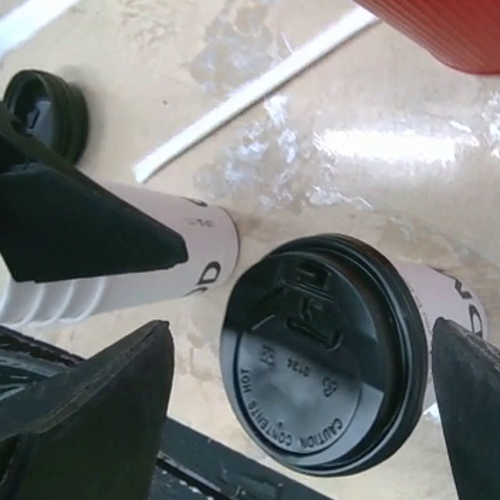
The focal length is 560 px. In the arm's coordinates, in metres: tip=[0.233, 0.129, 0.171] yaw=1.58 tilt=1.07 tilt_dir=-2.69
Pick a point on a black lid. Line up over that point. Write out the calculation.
Black lid: at (324, 340)
Going straight down, the gripper lands at: (383, 323)
Error right in the image ~ -0.025 m
Error up in the image ~ -0.007 m
Image right, in the arm's axes = (cos(yaw), sin(yaw)) = (cos(1.58), sin(1.58)) = (-0.009, 1.000)
Image up, in the arm's axes = (-sin(yaw), cos(yaw)) = (-1.000, -0.009)
Move = error right * image right + error up * image up = -0.025 * (-0.009, 1.000) + (-0.007) * (-1.000, -0.009) = (0.007, -0.025) m
Target = tip + move = (0.233, 0.129) + (0.007, -0.025) = (0.240, 0.104) m
Distance to move = sqrt(0.007**2 + (-0.025)**2) = 0.026 m
Lined up to begin with (within 0.02 m)? 0.026 >= 0.02, so no
